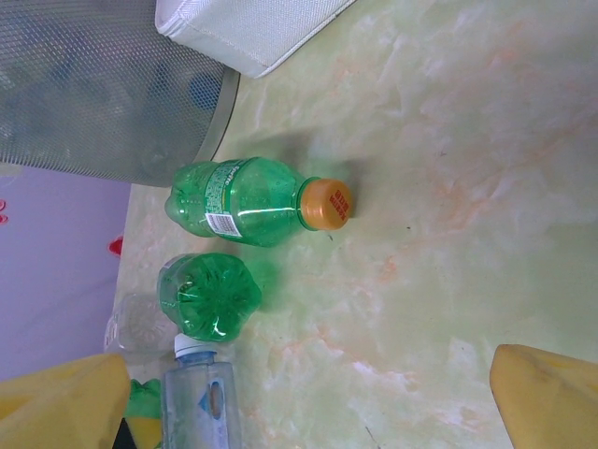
Input: If this image were projected onto a see-through screen, is the white cap at pixel (185, 345) on the left or right for viewers behind the screen?
A) right
B) left
Output: A
Input: To hide the white cap at pixel (185, 345), which half of the photo should you cover, the left or right?
A) left
B) right
Output: A
Input: Cropping in from just one edge, from which edge, bottom or top, would the orange-capped green plastic bottle at pixel (256, 201) survive longer than the white cap at pixel (185, 345)?
A) bottom
B) top
Output: A
